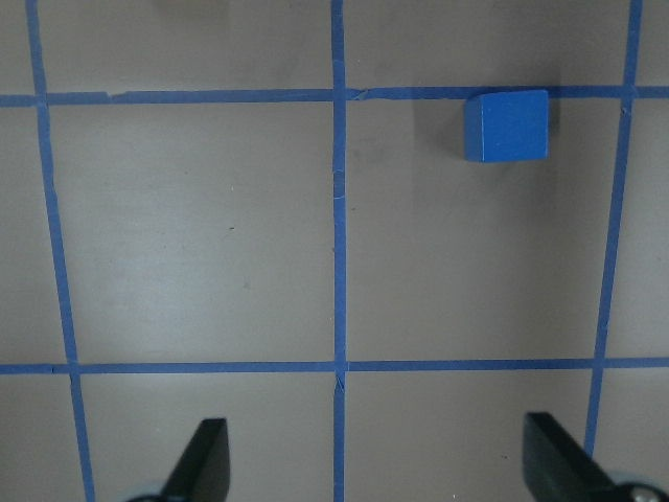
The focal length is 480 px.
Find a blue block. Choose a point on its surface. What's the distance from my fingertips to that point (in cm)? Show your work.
Where the fingertips would meet: pixel (373, 429), depth ≈ 16.0 cm
Blue block: pixel (505, 122), depth ≈ 35.5 cm
Forward = object depth − fingertip depth = 35.5 − 16.0 = 19.5 cm
Right of the fingertips ≈ 11.0 cm
Down from the fingertips ≈ -15.2 cm
Distance = √(forward² + right² + down²) = √(19.5² + 11.0² + (-15.2)²) = 27.1 cm
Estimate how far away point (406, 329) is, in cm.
44.0
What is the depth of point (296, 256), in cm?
42.6
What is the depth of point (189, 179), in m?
0.411
